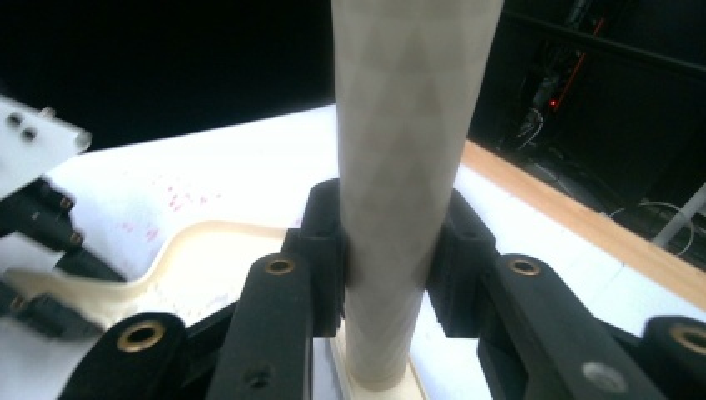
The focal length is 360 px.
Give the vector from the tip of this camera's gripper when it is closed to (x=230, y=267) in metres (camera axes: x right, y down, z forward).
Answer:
(-0.101, 0.045, 0.160)

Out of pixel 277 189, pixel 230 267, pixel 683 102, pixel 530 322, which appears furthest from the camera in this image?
pixel 683 102

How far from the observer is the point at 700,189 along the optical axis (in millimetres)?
1212

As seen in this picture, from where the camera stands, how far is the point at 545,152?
72.17 inches

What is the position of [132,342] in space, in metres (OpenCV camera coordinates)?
(-0.034, 0.022, 0.056)

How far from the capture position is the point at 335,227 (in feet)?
0.267

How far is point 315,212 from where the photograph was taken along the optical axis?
0.287 ft

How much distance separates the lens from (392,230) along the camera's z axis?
77 mm

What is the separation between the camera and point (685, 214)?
1245 mm

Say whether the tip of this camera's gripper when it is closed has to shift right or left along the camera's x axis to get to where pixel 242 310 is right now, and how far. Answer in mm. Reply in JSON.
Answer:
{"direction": "left", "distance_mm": 27}

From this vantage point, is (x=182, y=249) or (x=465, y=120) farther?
(x=182, y=249)

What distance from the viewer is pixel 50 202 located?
213 mm

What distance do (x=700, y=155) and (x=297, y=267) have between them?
1.689 m

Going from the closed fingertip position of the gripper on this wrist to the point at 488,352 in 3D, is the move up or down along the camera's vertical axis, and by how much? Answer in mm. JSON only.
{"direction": "down", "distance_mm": 24}

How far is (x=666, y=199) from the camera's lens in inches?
53.24

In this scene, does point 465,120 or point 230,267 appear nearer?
point 465,120

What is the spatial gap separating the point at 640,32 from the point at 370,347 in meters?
1.867

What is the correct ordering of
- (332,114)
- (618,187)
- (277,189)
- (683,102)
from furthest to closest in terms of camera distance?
(618,187), (683,102), (332,114), (277,189)

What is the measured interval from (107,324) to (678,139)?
1728 millimetres

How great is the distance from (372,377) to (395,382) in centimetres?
1.9

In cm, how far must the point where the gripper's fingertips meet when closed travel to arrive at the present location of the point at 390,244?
3.3

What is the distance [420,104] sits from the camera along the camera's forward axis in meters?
0.059

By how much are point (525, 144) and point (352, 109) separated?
6.174 feet

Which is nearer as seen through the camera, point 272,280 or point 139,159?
point 272,280

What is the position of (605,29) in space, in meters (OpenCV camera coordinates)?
(1.075, -0.724, 1.526)

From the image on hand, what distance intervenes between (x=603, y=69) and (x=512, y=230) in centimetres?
159.4

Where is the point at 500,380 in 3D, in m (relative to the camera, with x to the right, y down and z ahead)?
(0.027, 0.034, 0.067)
